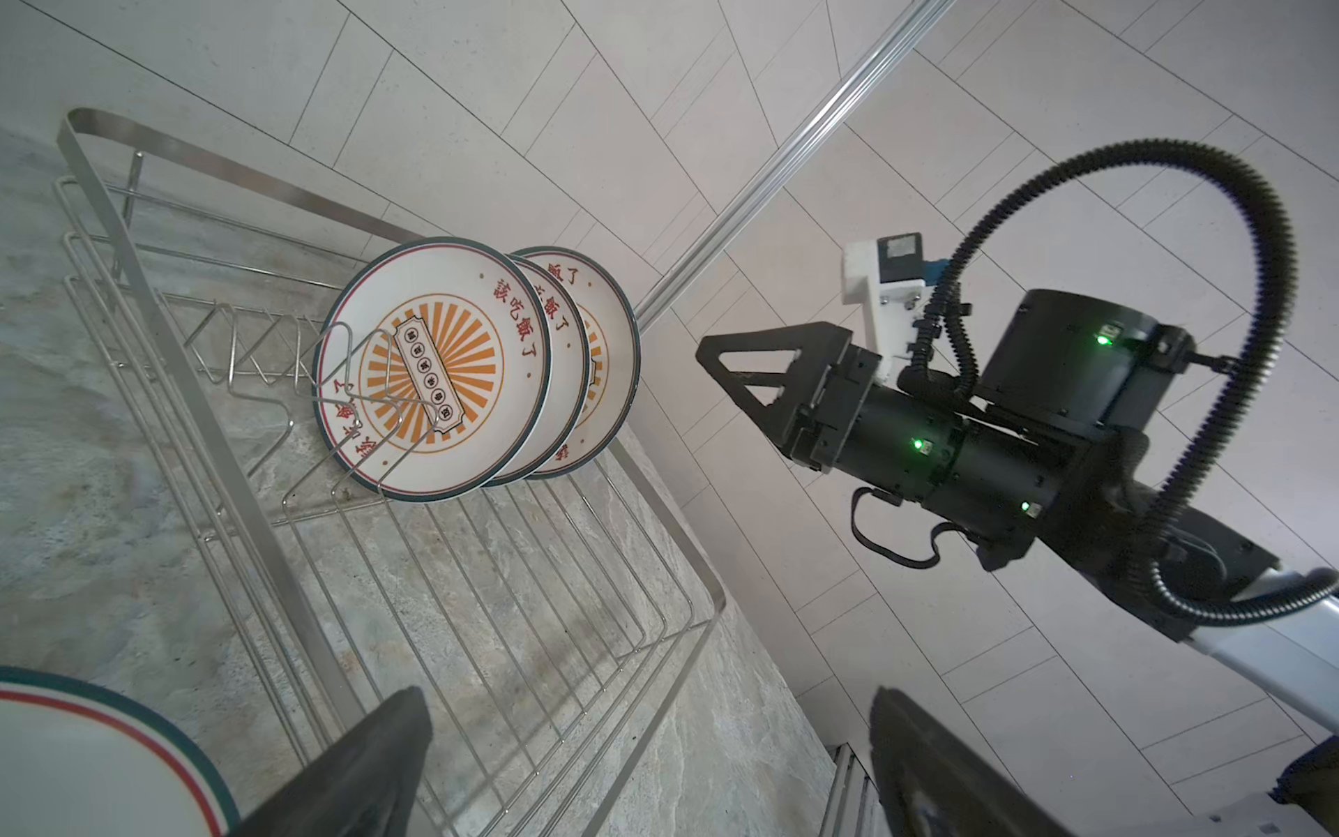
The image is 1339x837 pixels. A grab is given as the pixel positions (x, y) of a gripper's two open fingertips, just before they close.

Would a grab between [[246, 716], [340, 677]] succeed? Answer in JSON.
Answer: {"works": true}

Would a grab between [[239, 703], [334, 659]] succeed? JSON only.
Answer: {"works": true}

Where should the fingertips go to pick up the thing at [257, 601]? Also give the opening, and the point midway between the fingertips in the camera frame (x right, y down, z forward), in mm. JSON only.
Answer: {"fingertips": [[235, 705], [333, 653]], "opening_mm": 48, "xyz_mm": [-186, 112, 243]}

